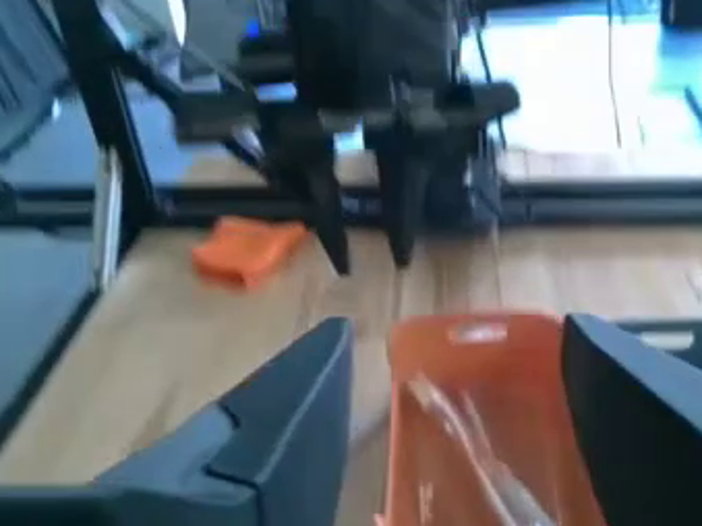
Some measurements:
Between point 30,121 and point 562,220, the greater distance from the camera belongs to point 30,121.
Ranking point 235,257 and point 187,375 by depth, the farther comes out as point 235,257.
Relative to the camera, point 56,328 sits at a depth of 0.698 m.
